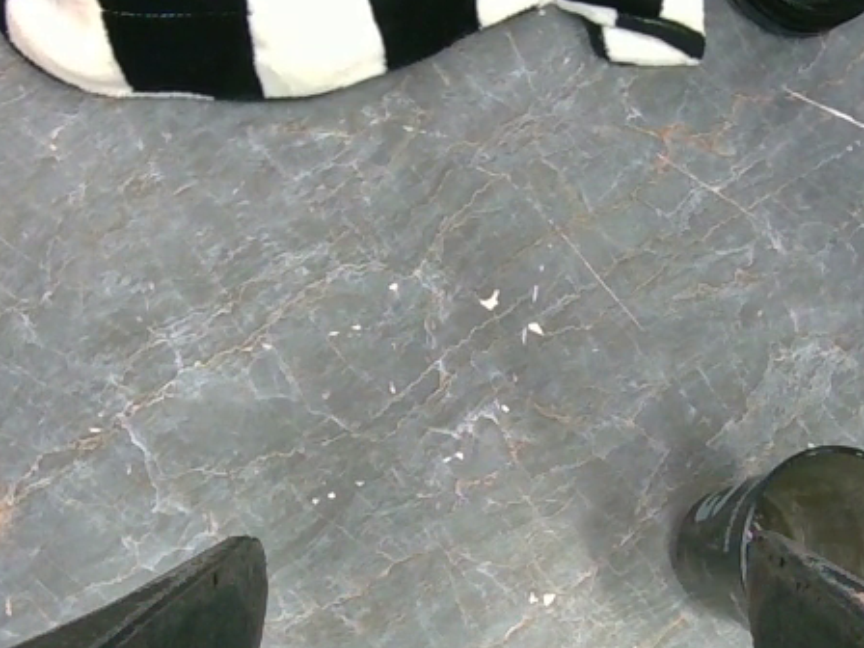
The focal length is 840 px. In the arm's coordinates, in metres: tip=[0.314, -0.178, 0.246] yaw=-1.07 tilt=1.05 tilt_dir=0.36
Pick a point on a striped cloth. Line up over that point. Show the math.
Striped cloth: pixel (128, 39)
Spot straight below the gripper: (385, 565)
Offset right in the picture: about -0.112 m
Offset up in the picture: about 0.210 m
Picture right, in the arm's axes = (cos(yaw), sin(yaw)) = (cos(-1.07), sin(-1.07)) = (0.480, -0.877)
Picture up, in the arm's axes = (-sin(yaw), cos(yaw)) = (0.877, 0.480)
Move = offset right * picture right + offset up * picture up = -0.112 * (0.480, -0.877) + 0.210 * (0.877, 0.480) = (0.130, 0.199) m
New position = tip + move = (0.314, -0.178) + (0.130, 0.199) = (0.444, 0.021) m
Distance to move = sqrt(0.130^2 + 0.199^2) = 0.238 m
Lined up to begin with (within 0.02 m)? 0.238 >= 0.02, so no
